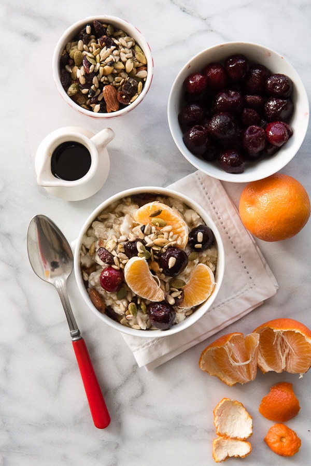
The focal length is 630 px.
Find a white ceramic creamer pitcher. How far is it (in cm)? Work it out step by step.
Pixel: (92, 170)
Endpoints: (41, 185), (113, 133)
Span in pixels = sqrt((113 - 41)^2 + (185 - 133)^2) = 89 px
Physical span: about 7.5 cm
Distance from the camera = focal length * physical span / span in pixels = 630 * 7.5 / 89 = 53.1 cm
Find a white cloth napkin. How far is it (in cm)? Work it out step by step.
Pixel: (235, 283)
Endpoints: (149, 370), (236, 210)
Span in pixels = sqrt((236 - 149)^2 + (370 - 210)^2) = 182 px
Physical span: about 16.5 cm
Distance from the camera = focal length * physical span / span in pixels = 630 * 16.5 / 182 = 57.1 cm
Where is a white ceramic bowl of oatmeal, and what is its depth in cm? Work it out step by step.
Pixel: (129, 230)
Endpoints: (126, 191), (160, 336)
Span in pixels = sqrt((160 - 126)^2 + (336 - 191)^2) = 149 px
Physical span: about 12.2 cm
Distance from the camera = focal length * physical span / span in pixels = 630 * 12.2 / 149 = 51.6 cm
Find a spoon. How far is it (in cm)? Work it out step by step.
Pixel: (56, 274)
Endpoints: (38, 215), (104, 426)
Span in pixels = sqrt((104 - 38)^2 + (426 - 215)^2) = 221 px
Physical span: about 19.6 cm
Distance from the camera = focal length * physical span / span in pixels = 630 * 19.6 / 221 = 55.9 cm
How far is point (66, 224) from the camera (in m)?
0.57
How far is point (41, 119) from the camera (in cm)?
56.8
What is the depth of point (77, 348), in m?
0.55
